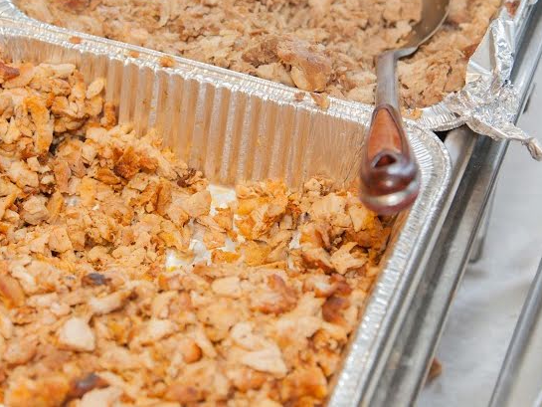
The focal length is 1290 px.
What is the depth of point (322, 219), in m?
0.900
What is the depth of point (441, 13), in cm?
107.8
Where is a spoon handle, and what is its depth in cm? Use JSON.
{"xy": [388, 149], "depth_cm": 83.1}
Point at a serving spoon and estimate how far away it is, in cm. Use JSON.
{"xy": [387, 120], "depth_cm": 87.1}
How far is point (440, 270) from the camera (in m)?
0.871
